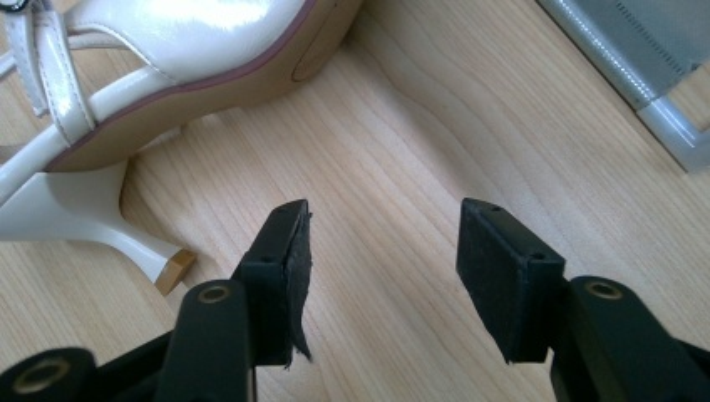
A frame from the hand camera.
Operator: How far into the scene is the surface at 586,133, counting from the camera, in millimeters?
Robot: 162
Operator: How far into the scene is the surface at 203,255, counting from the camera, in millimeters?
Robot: 159
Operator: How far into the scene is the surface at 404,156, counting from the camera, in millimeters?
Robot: 162
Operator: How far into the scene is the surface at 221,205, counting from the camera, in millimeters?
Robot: 161
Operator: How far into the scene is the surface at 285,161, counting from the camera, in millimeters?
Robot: 163
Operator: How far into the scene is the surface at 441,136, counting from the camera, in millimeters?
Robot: 163
